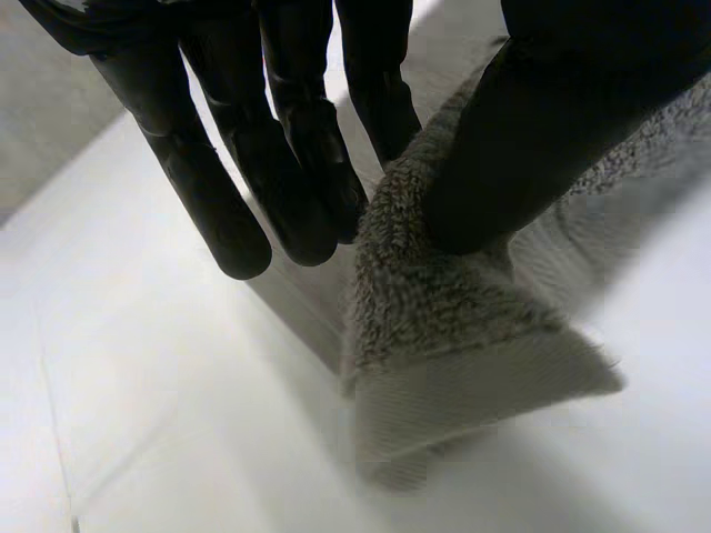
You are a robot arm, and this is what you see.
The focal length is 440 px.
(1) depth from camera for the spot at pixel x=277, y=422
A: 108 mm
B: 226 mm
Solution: B
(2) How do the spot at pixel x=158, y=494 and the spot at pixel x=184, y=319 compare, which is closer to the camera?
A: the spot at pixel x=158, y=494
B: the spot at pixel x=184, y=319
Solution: A
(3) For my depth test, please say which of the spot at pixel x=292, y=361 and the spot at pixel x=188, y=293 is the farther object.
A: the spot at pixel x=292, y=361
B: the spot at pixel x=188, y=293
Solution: B
